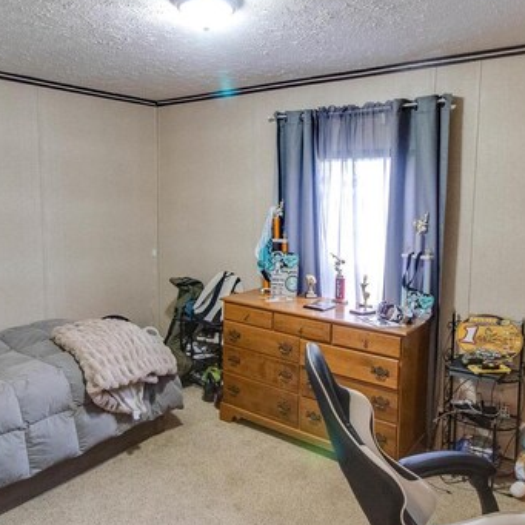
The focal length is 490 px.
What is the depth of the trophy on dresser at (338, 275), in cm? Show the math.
Opposite edges: (337, 254), (341, 304)
Real size ≈ 32.6 cm
Apparent size = √((341 − 337)² + (304 − 254)²) = 50 px
Depth = focal length × real size ÷ apparent size = 490 × 32.6 ÷ 50 = 319.5 cm
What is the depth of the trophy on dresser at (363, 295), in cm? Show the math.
Opposite edges: (368, 274), (355, 314)
Real size ≈ 25.9 cm
Apparent size = √((368 − 355)² + (314 − 274)²) = 42 px
Depth = focal length × real size ÷ apparent size = 490 × 25.9 ÷ 42 = 302.2 cm
